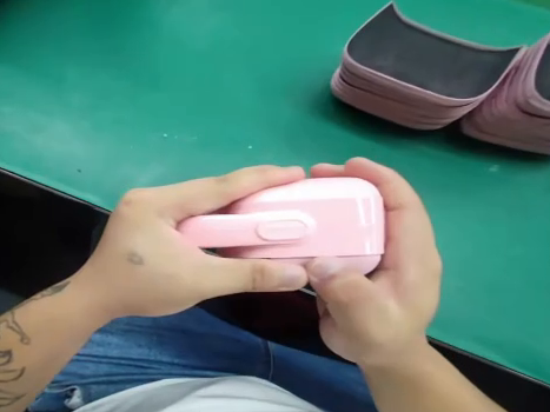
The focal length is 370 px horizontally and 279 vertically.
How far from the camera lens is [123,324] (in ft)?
1.171

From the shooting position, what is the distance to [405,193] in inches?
8.97

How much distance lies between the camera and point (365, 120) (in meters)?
0.364

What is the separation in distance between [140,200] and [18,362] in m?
0.147

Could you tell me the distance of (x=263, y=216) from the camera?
19.6cm

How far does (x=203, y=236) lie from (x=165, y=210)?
0.088 feet

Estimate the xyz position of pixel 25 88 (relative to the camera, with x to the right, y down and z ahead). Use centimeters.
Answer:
(-22.0, -14.2, 30.9)

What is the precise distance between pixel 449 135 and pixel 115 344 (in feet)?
1.312

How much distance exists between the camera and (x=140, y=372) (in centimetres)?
33.3

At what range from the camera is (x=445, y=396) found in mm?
233

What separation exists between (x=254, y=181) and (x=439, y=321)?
0.225 m

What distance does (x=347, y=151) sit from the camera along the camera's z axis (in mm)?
352

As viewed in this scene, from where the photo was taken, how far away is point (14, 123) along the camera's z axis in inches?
11.60

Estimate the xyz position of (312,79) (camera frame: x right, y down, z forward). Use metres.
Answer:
(0.025, -0.139, 0.363)

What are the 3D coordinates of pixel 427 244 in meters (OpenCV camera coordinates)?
(0.075, 0.029, 0.223)

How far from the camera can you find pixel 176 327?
37.6cm

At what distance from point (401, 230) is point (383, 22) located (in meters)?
0.222
